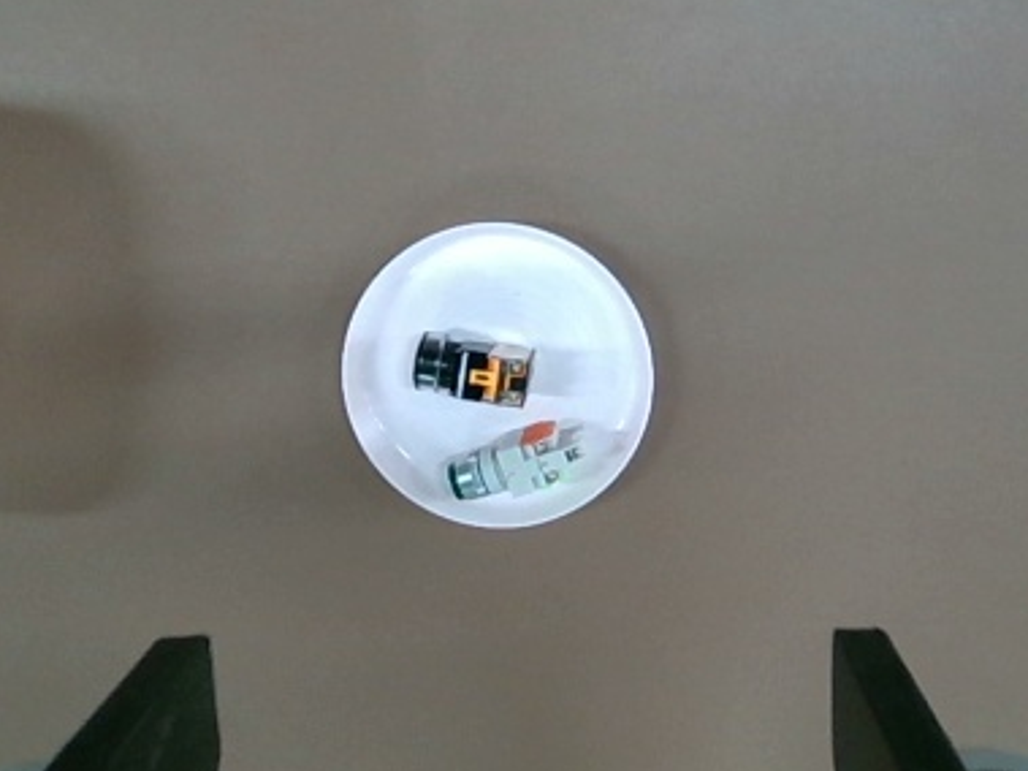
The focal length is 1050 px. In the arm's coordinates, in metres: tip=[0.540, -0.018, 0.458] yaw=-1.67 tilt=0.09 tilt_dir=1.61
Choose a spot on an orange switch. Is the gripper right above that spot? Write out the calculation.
Orange switch: at (478, 370)
Spot straight below the gripper: (634, 270)
Error right in the picture ≈ -0.088 m
Error up in the picture ≈ -0.054 m
Picture right, in the arm's axes = (cos(yaw), sin(yaw)) = (cos(-1.67), sin(-1.67)) = (-0.099, -0.995)
Picture up, in the arm's axes = (-sin(yaw), cos(yaw)) = (0.995, -0.099)
Move = error right · picture right + error up · picture up = -0.088 · (-0.099, -0.995) + (-0.054) · (0.995, -0.099) = (-0.045, 0.093) m
New position = tip + move = (0.540, -0.018) + (-0.045, 0.093) = (0.495, 0.075) m
Distance to move = √((-0.045)² + 0.093²) = 0.103 m
Lined up (within 0.02 m)? 0.103 ≥ 0.02, so no
